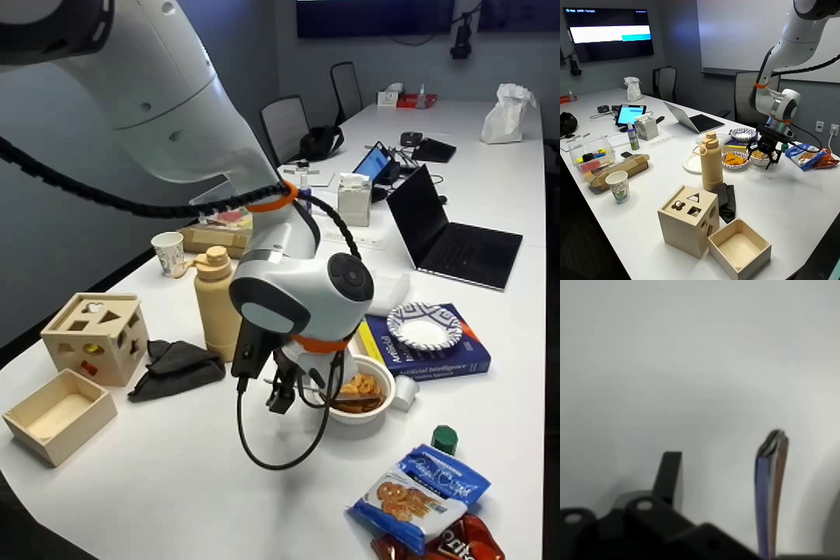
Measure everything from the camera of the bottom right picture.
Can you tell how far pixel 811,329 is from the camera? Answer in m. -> 0.248
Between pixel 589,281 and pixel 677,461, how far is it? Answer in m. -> 0.118
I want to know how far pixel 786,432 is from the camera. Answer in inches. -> 9.4
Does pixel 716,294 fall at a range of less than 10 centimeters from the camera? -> no
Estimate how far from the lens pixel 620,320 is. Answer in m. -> 0.213
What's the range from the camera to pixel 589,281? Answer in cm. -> 21.0
